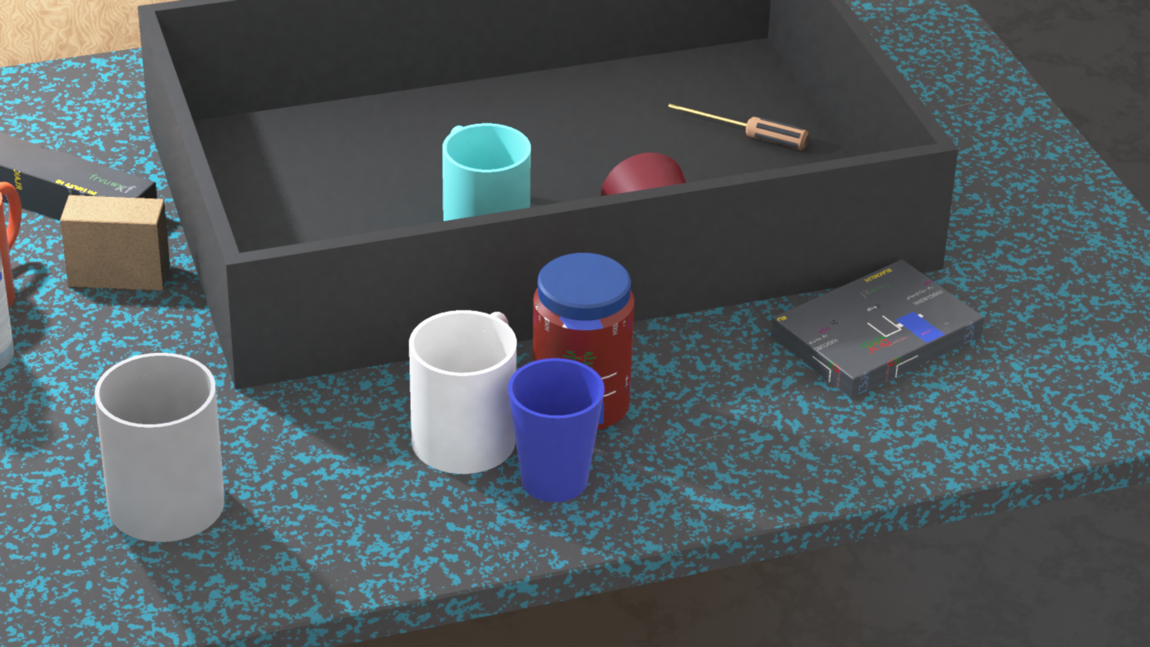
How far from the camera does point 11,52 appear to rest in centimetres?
260.4

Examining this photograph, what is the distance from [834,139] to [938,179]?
0.740 ft

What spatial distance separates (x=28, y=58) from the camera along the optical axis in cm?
261.4

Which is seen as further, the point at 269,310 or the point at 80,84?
the point at 80,84

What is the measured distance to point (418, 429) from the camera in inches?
78.42

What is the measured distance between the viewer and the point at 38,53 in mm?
2615

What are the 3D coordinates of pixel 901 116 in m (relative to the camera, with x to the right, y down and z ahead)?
(0.273, -0.174, 2.217)

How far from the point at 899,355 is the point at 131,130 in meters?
0.734

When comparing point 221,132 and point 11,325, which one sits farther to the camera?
point 221,132

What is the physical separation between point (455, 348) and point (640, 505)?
7.40 inches

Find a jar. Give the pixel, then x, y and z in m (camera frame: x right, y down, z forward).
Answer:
[588,323], at (0.010, 0.000, 1.971)

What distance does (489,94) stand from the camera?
241.9 cm

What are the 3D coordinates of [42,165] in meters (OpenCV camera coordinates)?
(-0.452, -0.134, 2.246)

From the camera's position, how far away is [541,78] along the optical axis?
2442 millimetres

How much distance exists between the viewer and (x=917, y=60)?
97.87 inches

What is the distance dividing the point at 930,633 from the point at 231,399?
1.173m

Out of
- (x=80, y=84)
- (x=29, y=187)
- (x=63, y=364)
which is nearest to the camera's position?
(x=63, y=364)

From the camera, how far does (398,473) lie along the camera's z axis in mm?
1994

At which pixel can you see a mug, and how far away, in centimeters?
(485, 171), 215.2 centimeters
